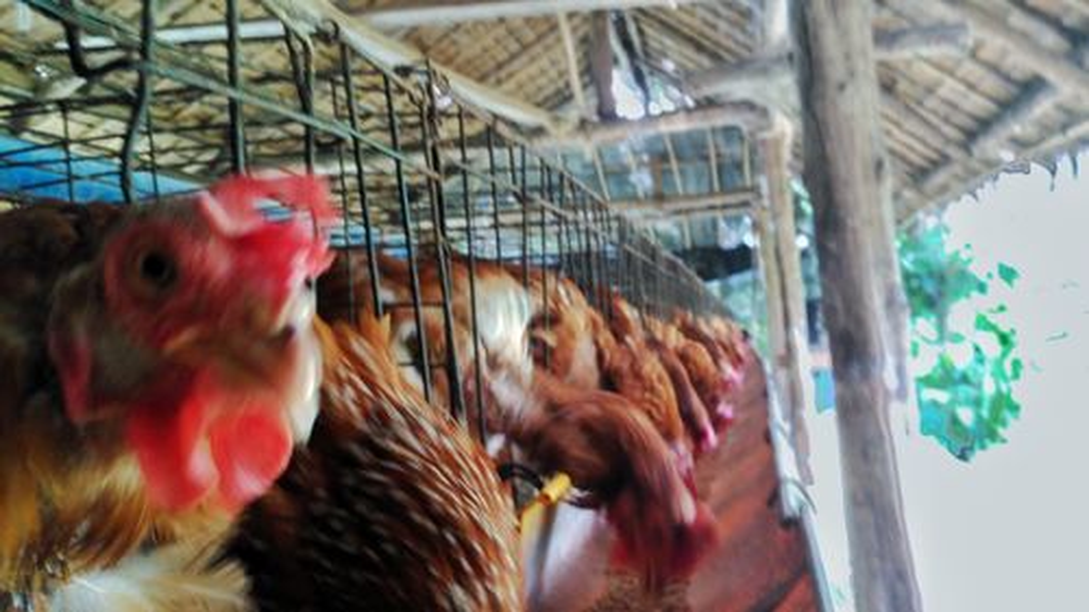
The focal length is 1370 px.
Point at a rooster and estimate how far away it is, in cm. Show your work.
Location: (591, 445)
Opposite edges: (478, 271), (691, 567)
Span in pixels = √((691 - 478)² + (567 - 271)²) = 365 px
Physical span ≈ 23.0 cm
Depth = focal length × physical span / span in pixels = 1370 × 23.0 / 365 = 86.3 cm
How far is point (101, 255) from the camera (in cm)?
44.1
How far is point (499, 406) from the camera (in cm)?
79.1
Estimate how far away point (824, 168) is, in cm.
107.3
